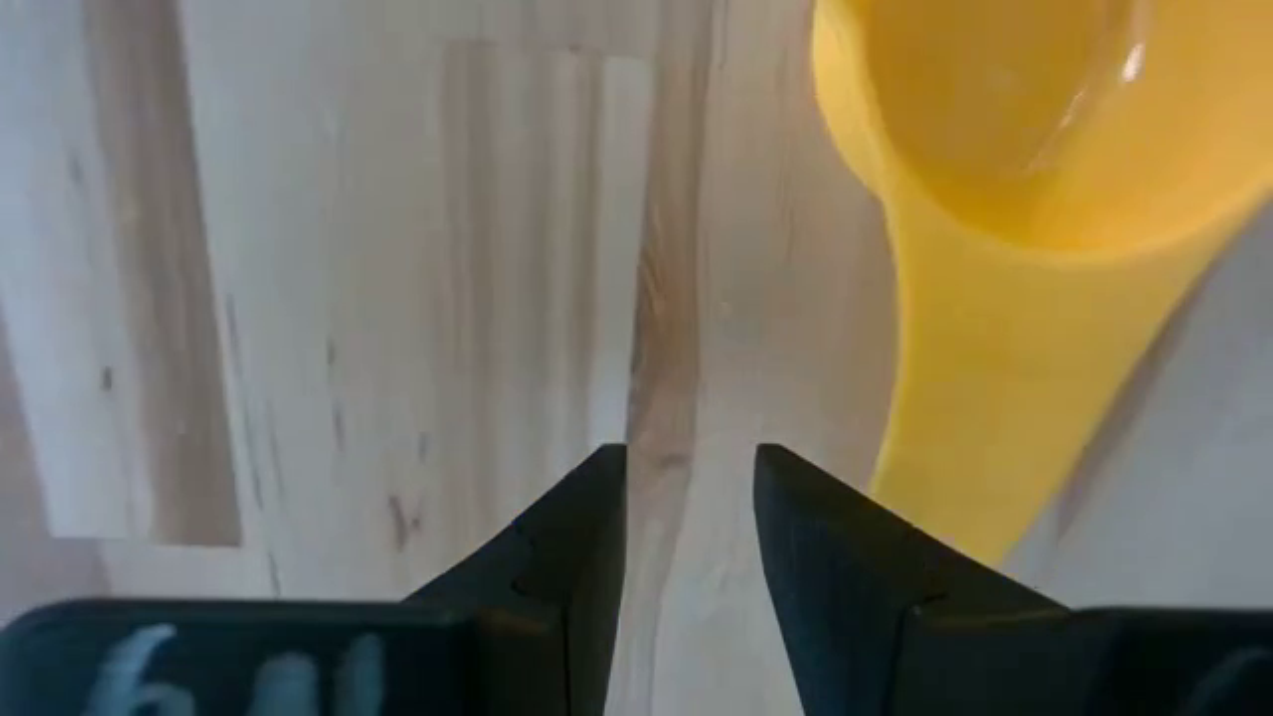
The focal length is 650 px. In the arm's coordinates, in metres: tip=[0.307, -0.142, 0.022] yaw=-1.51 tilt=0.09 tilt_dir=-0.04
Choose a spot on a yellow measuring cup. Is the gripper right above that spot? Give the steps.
Yellow measuring cup: pixel (1049, 126)
Where the gripper would land: (686, 409)
Offset right in the image ~ 0.071 m
Offset up in the image ~ 0.060 m
Image right, in the arm's axes = (cos(yaw), sin(yaw)) = (cos(-1.51), sin(-1.51)) = (0.061, -0.998)
Image up, in the arm's axes = (-sin(yaw), cos(yaw)) = (0.998, 0.061)
Move = offset right * image right + offset up * image up = 0.071 * (0.061, -0.998) + 0.060 * (0.998, 0.061) = (0.064, -0.067) m
Goal = tip + move = (0.307, -0.142) + (0.064, -0.067) = (0.371, -0.209) m
Distance to move = sqrt(0.064**2 + (-0.067)**2) = 0.093 m
Lined up (within 0.02 m)? 0.093 >= 0.02, so no
